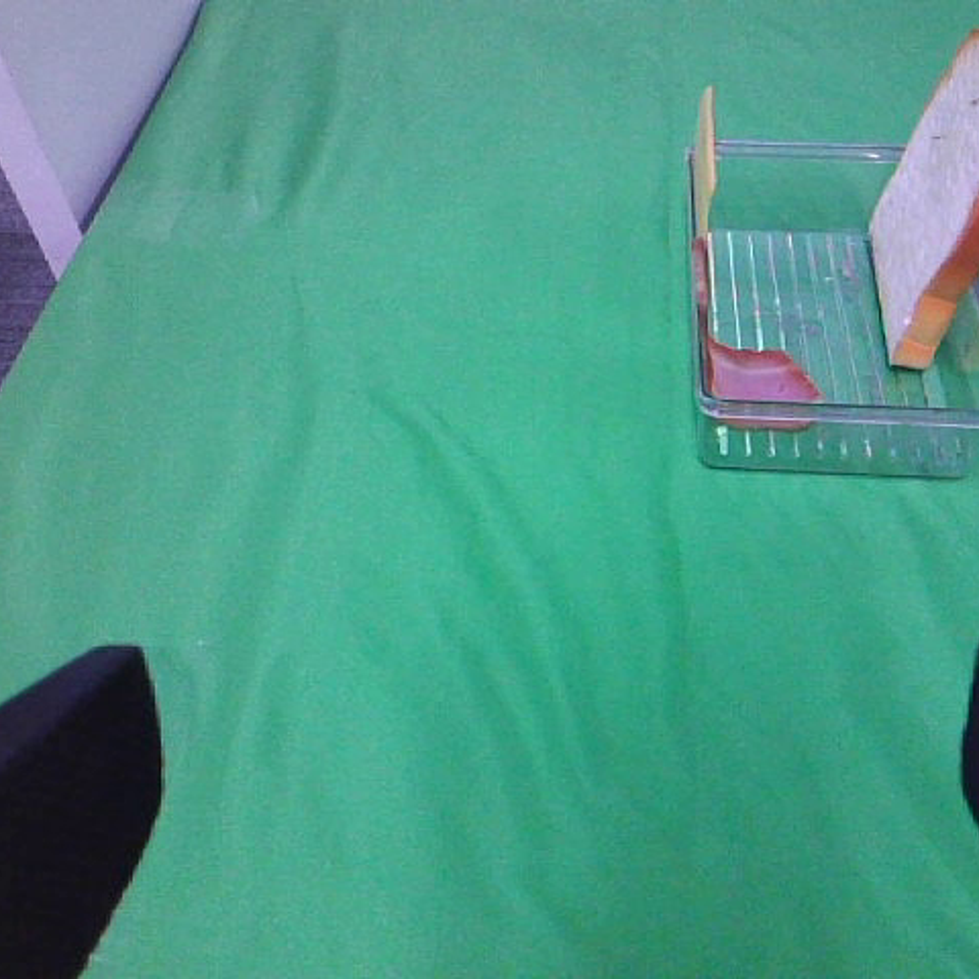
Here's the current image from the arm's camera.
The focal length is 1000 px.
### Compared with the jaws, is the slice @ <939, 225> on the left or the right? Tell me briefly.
Relative to the end effector, the slice @ <939, 225> falls on the right.

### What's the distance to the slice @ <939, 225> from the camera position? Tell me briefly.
In camera coordinates, the slice @ <939, 225> has a depth of 46.0 cm.

